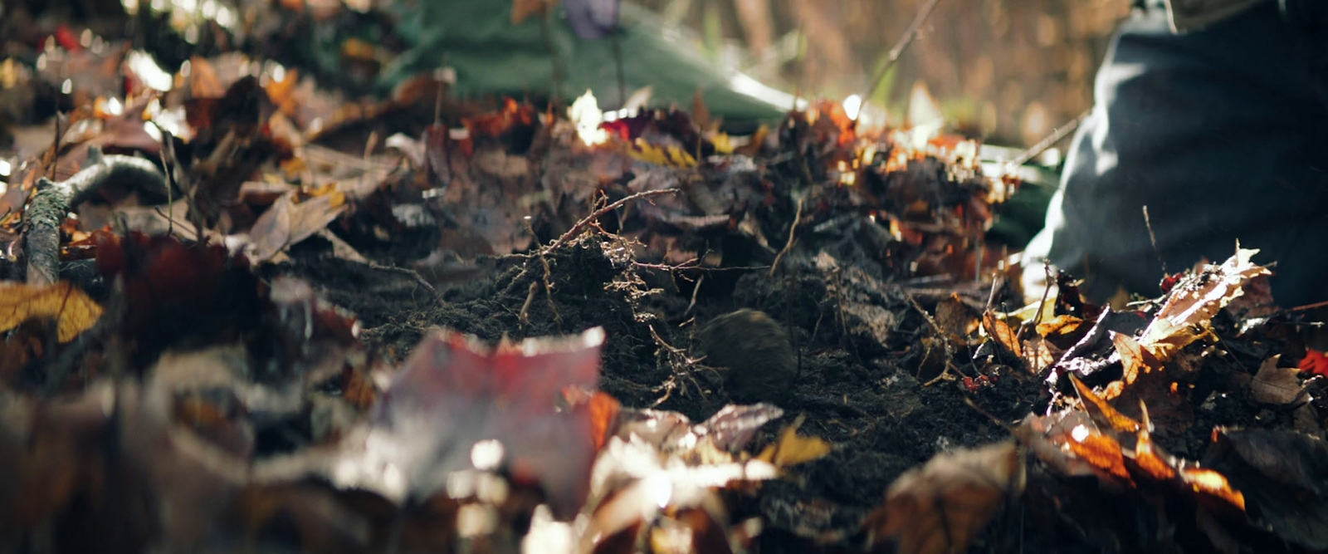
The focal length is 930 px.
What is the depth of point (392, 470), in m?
0.359
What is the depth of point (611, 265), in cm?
60.7
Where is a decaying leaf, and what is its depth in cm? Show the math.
Location: (481, 419)
Edge pixels: (338, 464), (595, 381)
Size in pixels = √((595 - 338)² + (464 - 381)²) = 270 px
True size ≈ 11.0 cm
Distance from the camera = focal length × true size / size in pixels = 930 × 11.0 / 270 = 37.9 cm
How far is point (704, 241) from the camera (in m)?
0.669
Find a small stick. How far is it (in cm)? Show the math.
Location: (70, 197)
Edge pixels: (26, 250), (130, 155)
Size in pixels = √((130 - 26)² + (250 - 155)²) = 141 px
True size ≈ 8.7 cm
Distance from the camera = focal length × true size / size in pixels = 930 × 8.7 / 141 = 57.4 cm
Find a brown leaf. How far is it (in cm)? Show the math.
Location: (1198, 303)
Edge pixels: (1144, 347), (1258, 252)
Size in pixels = √((1258 - 1144)² + (347 - 252)²) = 148 px
True size ≈ 9.2 cm
Distance from the camera = focal length × true size / size in pixels = 930 × 9.2 / 148 = 57.8 cm
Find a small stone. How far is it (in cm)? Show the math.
Location: (750, 355)
Edge pixels: (712, 319), (788, 391)
Size in pixels = √((788 - 712)² + (391 - 319)²) = 105 px
True size ≈ 6.4 cm
Distance from the camera = focal length × true size / size in pixels = 930 × 6.4 / 105 = 56.7 cm
